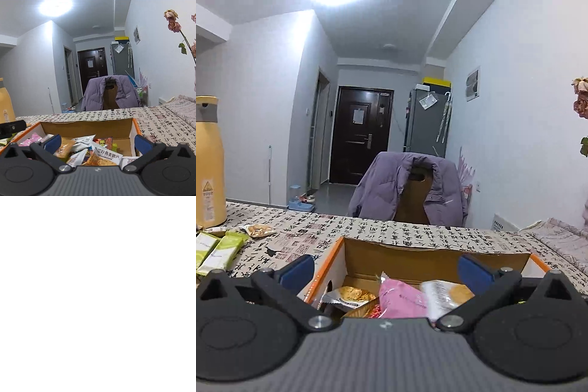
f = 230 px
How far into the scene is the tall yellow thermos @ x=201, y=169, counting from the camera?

The tall yellow thermos @ x=201, y=169 sits about 36 cm away.

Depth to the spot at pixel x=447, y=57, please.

Depth: 312 cm.

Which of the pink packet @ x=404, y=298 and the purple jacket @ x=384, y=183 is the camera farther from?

I'd go with the purple jacket.

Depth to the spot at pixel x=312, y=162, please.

Looks like 366 cm.

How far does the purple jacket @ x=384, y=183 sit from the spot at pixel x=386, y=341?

It's about 111 cm.

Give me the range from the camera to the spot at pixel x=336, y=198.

354 cm, roughly.

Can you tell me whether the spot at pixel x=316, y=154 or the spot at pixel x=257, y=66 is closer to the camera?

Going with the spot at pixel x=257, y=66.

